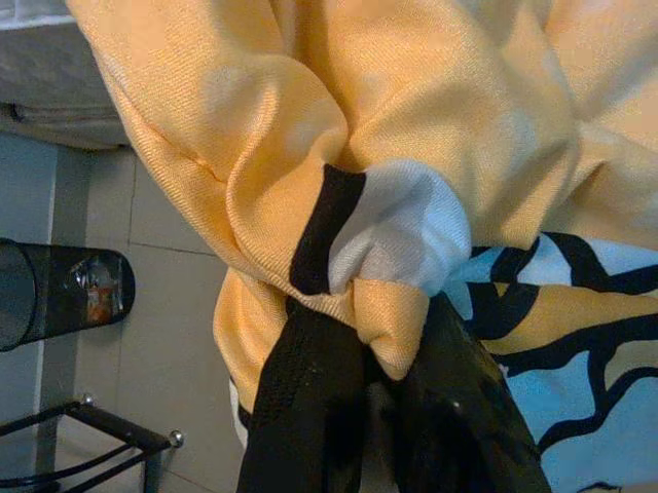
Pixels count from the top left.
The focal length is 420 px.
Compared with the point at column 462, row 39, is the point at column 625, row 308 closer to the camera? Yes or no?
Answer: No.
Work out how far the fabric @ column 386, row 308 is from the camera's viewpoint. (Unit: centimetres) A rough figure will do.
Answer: 6
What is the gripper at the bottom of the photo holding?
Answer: A bunched-up fold of yellow fabric with white and black parts is between the gripper's fingers.
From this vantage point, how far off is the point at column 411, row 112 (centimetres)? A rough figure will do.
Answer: 7
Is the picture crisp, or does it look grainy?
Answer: It looks somewhat grainy and soft, with dark areas around the gripper.
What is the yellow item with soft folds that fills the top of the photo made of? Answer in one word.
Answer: Fabric
